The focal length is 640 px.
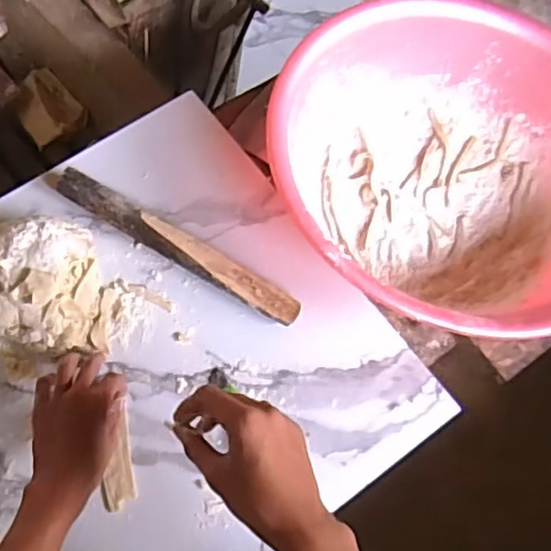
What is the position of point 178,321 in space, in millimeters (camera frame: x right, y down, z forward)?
(-110, 51, 707)

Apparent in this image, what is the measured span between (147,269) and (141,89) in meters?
0.559

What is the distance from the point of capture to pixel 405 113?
887 mm

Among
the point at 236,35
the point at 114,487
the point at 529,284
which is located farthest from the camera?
the point at 236,35

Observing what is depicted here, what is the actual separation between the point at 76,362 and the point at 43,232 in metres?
0.144

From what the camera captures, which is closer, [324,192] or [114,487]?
[114,487]

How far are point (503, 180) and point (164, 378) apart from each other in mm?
504

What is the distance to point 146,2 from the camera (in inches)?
43.00

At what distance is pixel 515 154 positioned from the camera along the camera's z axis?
896mm

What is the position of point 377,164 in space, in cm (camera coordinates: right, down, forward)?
(11.8, -13.7, 84.8)

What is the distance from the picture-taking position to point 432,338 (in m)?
0.803

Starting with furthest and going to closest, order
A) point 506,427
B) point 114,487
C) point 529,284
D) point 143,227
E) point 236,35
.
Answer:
1. point 506,427
2. point 236,35
3. point 529,284
4. point 143,227
5. point 114,487

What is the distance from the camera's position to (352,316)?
0.762 meters

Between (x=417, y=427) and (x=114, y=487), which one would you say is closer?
(x=114, y=487)

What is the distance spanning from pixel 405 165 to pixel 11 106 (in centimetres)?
72.0

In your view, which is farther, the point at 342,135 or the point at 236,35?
the point at 236,35

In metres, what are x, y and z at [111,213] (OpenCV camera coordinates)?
(-0.186, -0.069, 0.703)

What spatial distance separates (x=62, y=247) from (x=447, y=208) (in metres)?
0.475

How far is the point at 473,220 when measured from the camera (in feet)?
2.806

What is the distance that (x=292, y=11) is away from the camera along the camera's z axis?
199.7cm

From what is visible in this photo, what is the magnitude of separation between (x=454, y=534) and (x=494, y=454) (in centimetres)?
27.5

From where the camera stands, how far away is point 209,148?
2.613 ft

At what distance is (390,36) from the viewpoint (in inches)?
32.88
